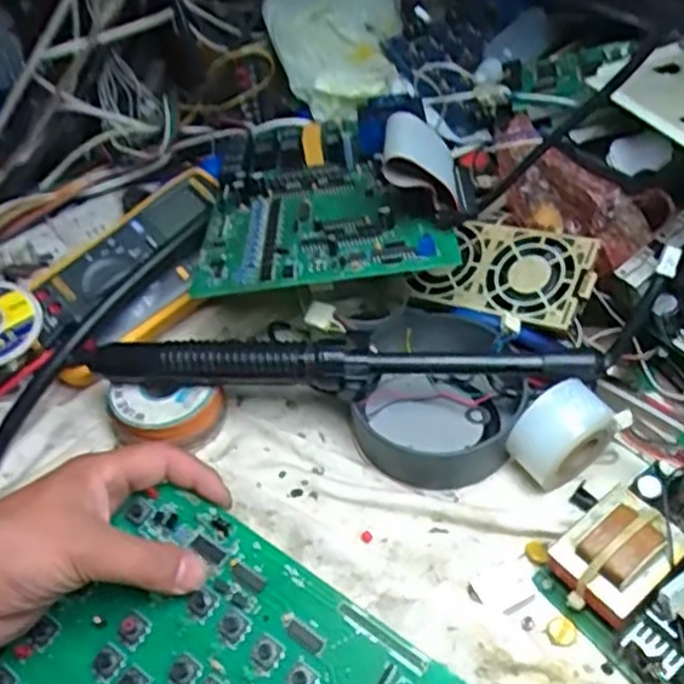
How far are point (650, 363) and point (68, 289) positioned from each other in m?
0.390

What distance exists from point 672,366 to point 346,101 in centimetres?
32.8

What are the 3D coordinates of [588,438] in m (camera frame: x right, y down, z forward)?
(0.137, 0.053, 0.405)

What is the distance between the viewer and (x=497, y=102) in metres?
0.515

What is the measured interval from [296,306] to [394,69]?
0.796 feet

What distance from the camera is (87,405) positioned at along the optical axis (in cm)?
47.7

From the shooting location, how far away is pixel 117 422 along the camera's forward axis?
45.1 centimetres

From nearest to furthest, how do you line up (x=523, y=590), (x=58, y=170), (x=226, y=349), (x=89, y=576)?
(x=89, y=576), (x=523, y=590), (x=226, y=349), (x=58, y=170)

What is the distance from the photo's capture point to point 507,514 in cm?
42.0

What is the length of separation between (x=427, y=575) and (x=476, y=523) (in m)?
0.041

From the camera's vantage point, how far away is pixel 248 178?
19.68 inches

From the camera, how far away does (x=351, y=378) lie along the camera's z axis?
0.431 metres

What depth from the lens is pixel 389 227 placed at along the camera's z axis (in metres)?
0.449

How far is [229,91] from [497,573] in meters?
0.470

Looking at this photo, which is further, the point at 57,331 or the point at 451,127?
the point at 451,127

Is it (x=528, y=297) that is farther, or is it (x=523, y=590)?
(x=528, y=297)

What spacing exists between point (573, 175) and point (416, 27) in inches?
9.61

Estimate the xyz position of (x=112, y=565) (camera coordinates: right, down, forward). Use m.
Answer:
(-0.109, 0.106, 0.347)

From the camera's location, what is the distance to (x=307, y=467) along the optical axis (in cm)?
45.1

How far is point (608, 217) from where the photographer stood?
0.457 metres

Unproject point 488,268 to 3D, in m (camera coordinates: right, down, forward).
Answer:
(0.099, -0.050, 0.491)

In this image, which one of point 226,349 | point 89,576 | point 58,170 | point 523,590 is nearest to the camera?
point 89,576
